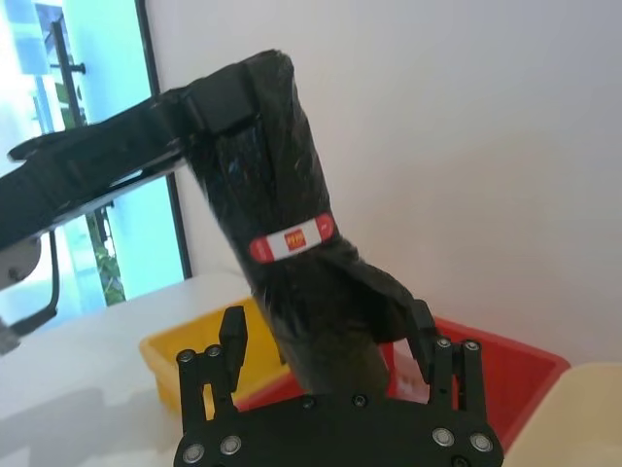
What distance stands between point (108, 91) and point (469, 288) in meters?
1.188

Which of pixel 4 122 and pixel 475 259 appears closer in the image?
pixel 475 259

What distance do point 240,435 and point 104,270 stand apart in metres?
2.235

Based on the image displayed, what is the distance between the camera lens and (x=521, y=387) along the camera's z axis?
339 mm

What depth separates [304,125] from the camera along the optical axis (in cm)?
15.0

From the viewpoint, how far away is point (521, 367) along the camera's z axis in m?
0.337

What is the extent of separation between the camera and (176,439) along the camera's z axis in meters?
0.369

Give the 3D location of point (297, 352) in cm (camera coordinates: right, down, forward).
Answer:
(-0.7, 5.6, 17.9)

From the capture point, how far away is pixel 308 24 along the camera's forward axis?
1.705 feet

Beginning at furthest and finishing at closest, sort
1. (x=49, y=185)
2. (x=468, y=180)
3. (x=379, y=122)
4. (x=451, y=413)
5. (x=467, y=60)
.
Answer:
(x=379, y=122), (x=468, y=180), (x=467, y=60), (x=49, y=185), (x=451, y=413)

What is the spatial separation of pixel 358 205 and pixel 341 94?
152 millimetres

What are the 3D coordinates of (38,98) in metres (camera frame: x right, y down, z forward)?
(-1.405, -0.692, 1.936)

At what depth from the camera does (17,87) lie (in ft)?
6.157

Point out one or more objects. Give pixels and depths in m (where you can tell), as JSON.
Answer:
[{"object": "garbage bag", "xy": [282, 174], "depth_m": 0.148}, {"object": "window", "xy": [103, 39]}]

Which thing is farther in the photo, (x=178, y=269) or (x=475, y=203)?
(x=178, y=269)

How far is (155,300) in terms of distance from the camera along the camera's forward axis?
71.2 centimetres

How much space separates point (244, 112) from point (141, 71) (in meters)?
0.974

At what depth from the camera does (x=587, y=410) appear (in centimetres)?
30.0
